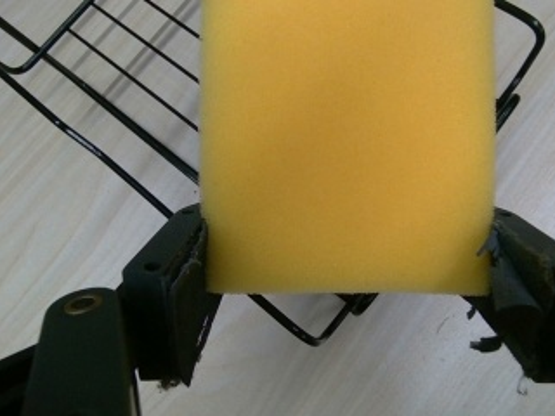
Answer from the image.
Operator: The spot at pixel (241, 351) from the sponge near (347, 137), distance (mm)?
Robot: Around 141 mm.
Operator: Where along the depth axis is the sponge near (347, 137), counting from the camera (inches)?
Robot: 3.0 in or so.
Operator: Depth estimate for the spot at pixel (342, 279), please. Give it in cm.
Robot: I'd estimate 7.6 cm.
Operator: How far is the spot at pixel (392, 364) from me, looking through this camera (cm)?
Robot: The depth is 17.1 cm.
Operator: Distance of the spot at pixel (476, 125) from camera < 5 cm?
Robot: No.
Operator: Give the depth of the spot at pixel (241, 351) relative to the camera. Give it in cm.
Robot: It's 18.5 cm away.
